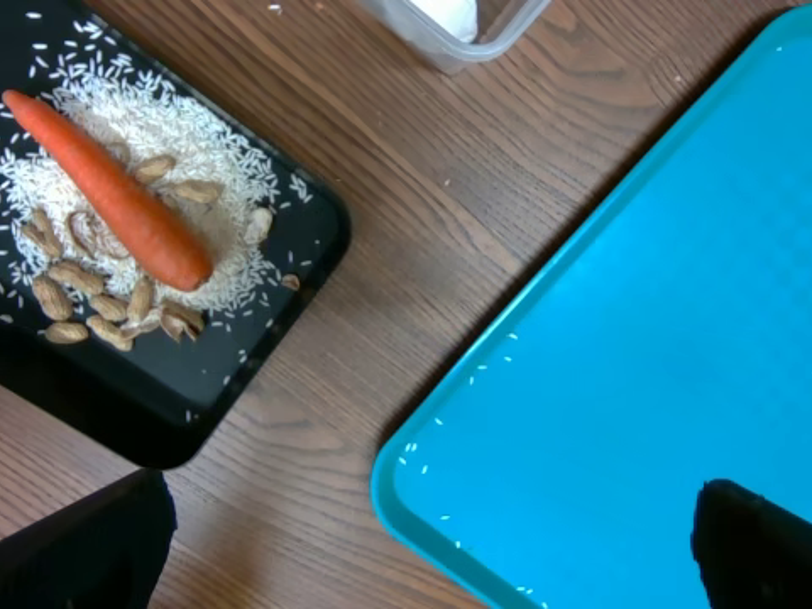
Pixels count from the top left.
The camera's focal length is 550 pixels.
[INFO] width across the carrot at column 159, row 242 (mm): 24
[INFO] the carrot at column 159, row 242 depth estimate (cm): 27.7
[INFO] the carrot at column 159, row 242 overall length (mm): 130
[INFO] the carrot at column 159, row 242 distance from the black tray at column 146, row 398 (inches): 4.2
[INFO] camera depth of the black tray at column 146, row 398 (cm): 32.8
